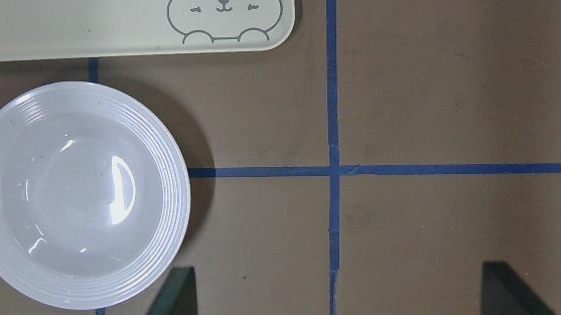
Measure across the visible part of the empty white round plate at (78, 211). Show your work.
Actual size ≈ 22.3 cm
Opposite edges: (84, 83), (84, 309)
Size in pixels = 309 - 83 = 226 px
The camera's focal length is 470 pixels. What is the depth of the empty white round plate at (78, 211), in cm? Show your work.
Distance = focal length · actual size / size in pixels = 470 · 22.3 / 226 = 46.4 cm
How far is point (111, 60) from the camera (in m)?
0.473
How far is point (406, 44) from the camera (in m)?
0.466
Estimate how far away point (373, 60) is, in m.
0.467
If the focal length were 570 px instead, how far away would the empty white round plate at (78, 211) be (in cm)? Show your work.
Distance = focal length · actual size / size in pixels = 570 · 22.3 / 226 = 56.2 cm
